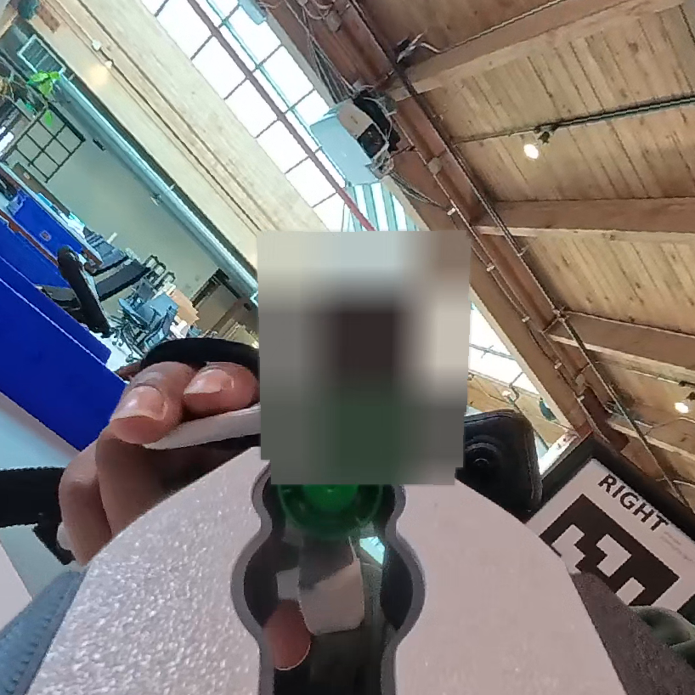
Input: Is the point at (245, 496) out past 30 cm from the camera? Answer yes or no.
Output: no
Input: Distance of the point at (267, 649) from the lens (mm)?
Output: ~77 mm
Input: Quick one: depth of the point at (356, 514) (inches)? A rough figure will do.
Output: ~5 in
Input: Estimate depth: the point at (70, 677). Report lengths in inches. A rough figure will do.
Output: ~3 in
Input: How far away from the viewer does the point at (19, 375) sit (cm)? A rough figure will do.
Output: ~72 cm
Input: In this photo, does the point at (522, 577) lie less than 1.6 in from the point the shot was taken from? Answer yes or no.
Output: no
